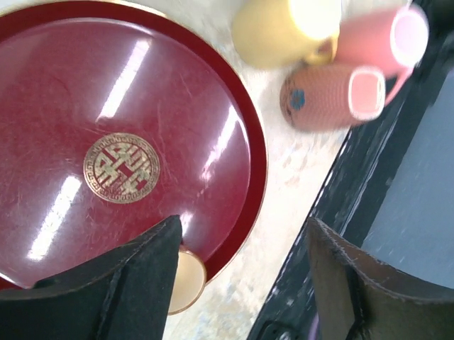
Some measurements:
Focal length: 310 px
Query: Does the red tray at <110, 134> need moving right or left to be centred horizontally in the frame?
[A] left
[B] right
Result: B
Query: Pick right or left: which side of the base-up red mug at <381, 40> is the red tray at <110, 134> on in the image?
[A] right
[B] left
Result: B
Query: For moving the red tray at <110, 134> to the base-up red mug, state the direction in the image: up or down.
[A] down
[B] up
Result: B
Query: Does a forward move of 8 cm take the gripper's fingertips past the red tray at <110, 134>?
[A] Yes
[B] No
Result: B
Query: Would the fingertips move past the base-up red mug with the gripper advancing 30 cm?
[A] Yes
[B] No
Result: A
